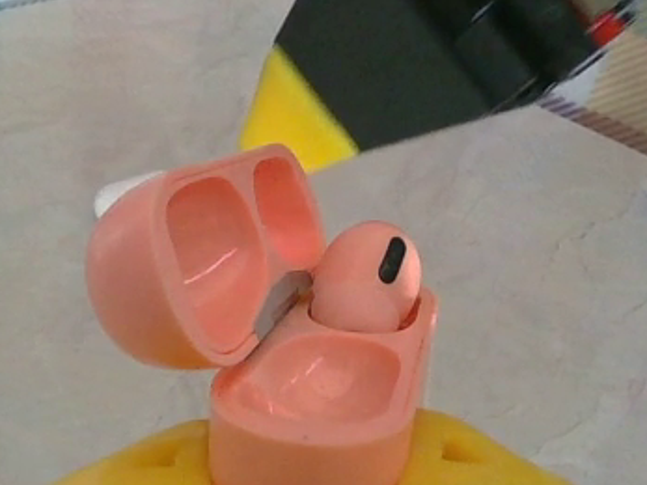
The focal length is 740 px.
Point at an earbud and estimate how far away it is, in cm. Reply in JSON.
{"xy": [368, 278], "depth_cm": 9.9}
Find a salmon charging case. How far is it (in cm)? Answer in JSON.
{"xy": [206, 260], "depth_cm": 8.8}
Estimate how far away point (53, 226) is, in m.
0.441
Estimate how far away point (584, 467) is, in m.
0.361
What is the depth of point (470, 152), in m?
0.612
